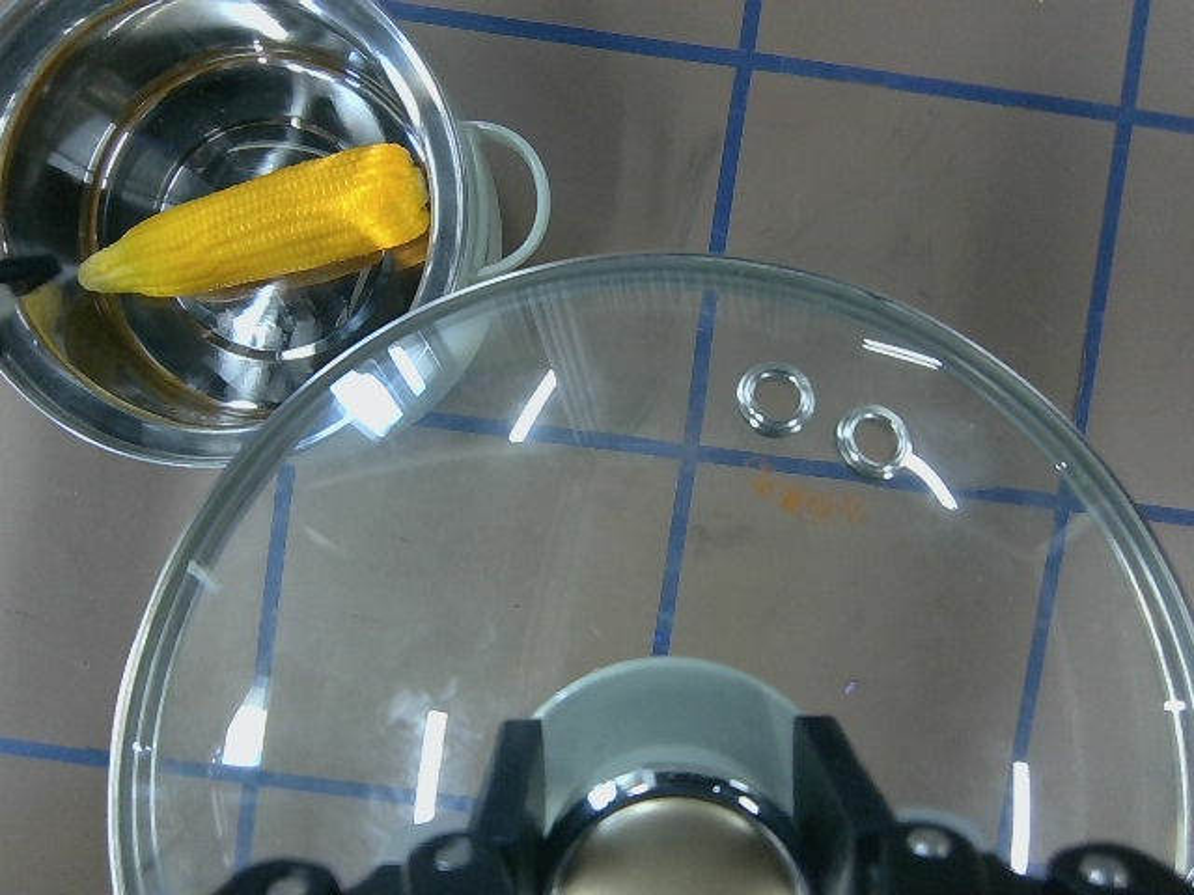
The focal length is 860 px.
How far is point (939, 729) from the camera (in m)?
0.50
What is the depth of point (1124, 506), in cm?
18.8
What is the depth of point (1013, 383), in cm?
20.0
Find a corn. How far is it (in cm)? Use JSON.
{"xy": [355, 204], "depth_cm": 42.5}
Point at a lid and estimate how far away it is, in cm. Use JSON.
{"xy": [657, 517], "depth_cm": 47.7}
